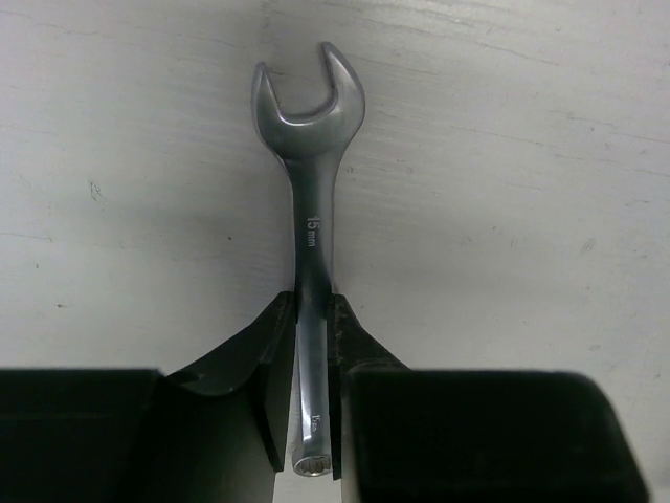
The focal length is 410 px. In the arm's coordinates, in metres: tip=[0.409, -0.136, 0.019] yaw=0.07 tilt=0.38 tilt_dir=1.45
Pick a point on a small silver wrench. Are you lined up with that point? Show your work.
Small silver wrench: at (309, 156)
Going straight down, the gripper lands at: (312, 301)
Gap right in the picture ≈ 0.000 m
Gap up in the picture ≈ 0.054 m
Picture right, in the arm's axes = (cos(yaw), sin(yaw)) = (cos(0.07), sin(0.07)) = (0.998, 0.070)
Picture up, in the arm's axes = (-sin(yaw), cos(yaw)) = (-0.070, 0.998)
Move = gap right × picture right + gap up × picture up = 0.000 × (0.998, 0.070) + 0.054 × (-0.070, 0.998) = (-0.004, 0.054) m
Goal = tip + move = (0.409, -0.136) + (-0.004, 0.054) = (0.405, -0.082) m
Length of the move = √((-0.004)² + 0.054²) = 0.054 m
Lined up (within 0.02 m)? 0.054 ≥ 0.02, so no
